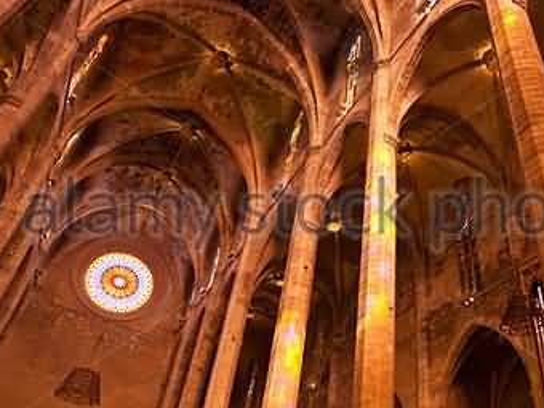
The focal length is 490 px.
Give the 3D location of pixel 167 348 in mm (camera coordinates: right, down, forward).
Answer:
(-5159, 7234, 24713)

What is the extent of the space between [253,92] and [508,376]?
534 inches

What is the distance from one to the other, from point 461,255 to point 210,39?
11.7m

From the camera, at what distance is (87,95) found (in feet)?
61.2

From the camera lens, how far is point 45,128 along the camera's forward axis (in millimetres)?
16178

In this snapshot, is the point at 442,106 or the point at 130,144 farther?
the point at 130,144

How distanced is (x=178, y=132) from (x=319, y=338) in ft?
35.7

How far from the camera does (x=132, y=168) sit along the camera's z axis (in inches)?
968

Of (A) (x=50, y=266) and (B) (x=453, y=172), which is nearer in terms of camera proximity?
(B) (x=453, y=172)

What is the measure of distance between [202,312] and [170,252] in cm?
694

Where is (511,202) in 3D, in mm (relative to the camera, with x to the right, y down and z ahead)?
(7031, -50, 13702)

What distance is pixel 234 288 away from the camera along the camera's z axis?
54.7ft

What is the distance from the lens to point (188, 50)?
18.9m

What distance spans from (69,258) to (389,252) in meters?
20.1

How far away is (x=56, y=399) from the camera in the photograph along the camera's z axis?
2152 centimetres

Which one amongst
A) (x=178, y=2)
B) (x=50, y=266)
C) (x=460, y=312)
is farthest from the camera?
(x=50, y=266)

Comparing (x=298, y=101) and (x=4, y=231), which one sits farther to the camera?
(x=298, y=101)

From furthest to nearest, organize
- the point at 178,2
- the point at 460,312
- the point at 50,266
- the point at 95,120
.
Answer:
the point at 50,266 > the point at 95,120 > the point at 178,2 > the point at 460,312

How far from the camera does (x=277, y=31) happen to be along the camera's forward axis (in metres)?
17.2

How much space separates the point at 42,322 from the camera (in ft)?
75.5

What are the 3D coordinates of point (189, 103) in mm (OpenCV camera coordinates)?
(-3198, -3985, 20111)

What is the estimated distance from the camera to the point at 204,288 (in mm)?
22831

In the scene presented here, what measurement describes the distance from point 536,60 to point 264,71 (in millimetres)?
12129
